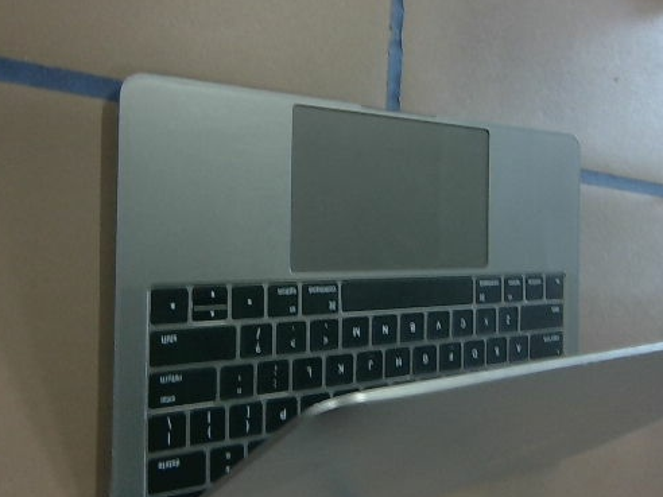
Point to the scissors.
This photo doesn't show any scissors.

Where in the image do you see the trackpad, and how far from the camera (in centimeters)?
x=391, y=187, 34.7 centimetres

